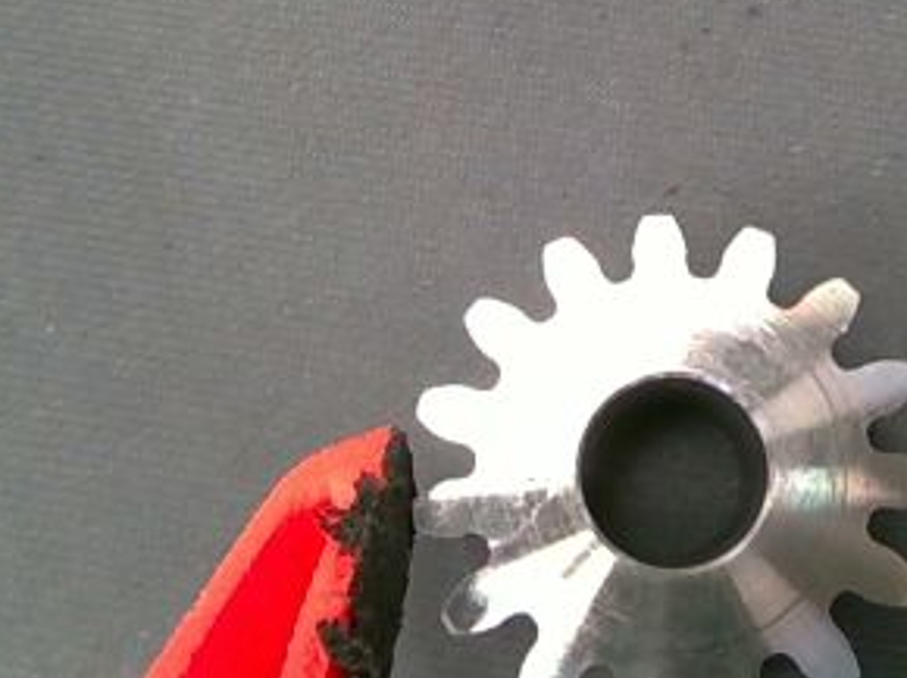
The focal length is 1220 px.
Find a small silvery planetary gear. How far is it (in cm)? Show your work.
Location: (658, 332)
Edges: (438, 537), (869, 445)
Size in pixels = √((869 − 438)² + (537 − 445)²) = 441 px
Real size ≈ 4.0 cm
Distance from the camera = focal length × real size ÷ size in pixels = 1220 × 4.0 ÷ 441 = 11.1 cm
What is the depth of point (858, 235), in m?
0.125
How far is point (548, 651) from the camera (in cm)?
10.5
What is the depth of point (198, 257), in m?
0.126
